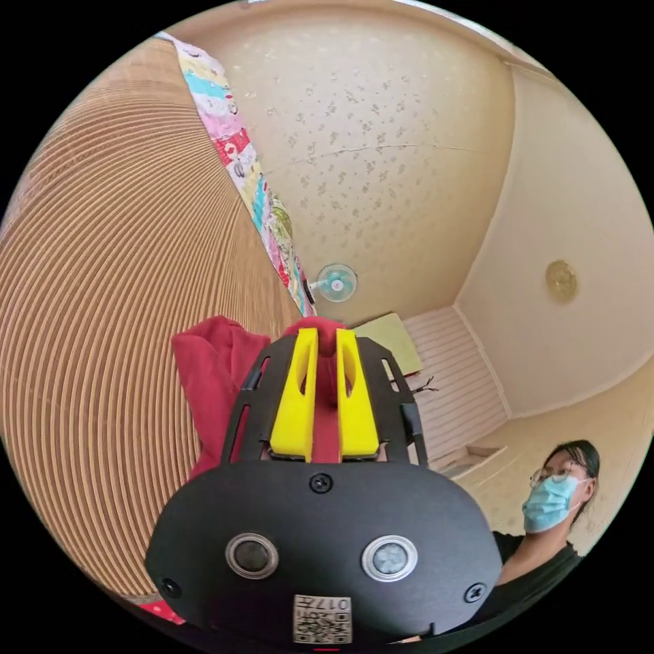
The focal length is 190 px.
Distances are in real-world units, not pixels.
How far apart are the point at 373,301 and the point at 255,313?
2711 millimetres

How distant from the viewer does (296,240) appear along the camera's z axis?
1863mm

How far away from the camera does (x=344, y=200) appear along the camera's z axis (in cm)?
159.8

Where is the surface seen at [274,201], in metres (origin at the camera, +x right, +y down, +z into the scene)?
(-0.467, -1.119, 1.361)

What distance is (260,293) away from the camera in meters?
0.657

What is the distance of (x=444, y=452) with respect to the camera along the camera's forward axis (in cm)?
252.2

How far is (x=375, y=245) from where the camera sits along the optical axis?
2.132 m

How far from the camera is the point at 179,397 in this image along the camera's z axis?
0.191m

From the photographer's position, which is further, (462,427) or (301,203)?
(462,427)

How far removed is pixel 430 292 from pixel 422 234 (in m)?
1.348

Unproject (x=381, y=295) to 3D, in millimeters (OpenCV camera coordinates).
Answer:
(813, -611, 2959)

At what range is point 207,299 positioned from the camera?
32.1cm

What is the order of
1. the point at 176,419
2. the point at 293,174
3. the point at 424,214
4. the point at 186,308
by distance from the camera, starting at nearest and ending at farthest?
the point at 176,419 < the point at 186,308 < the point at 293,174 < the point at 424,214

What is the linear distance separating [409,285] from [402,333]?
2.793 ft

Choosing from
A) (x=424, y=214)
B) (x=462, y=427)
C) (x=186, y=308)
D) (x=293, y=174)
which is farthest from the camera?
(x=462, y=427)

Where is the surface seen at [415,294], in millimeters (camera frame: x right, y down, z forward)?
(1494, -679, 3110)

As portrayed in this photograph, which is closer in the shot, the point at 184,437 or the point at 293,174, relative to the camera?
the point at 184,437

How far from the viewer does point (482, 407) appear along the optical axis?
8.656 ft

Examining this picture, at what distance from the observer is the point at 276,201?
137.0 centimetres

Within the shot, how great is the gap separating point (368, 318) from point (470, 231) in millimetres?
2234

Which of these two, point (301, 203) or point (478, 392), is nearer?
point (301, 203)

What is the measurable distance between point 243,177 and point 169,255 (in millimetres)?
838

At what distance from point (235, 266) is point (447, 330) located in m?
3.927
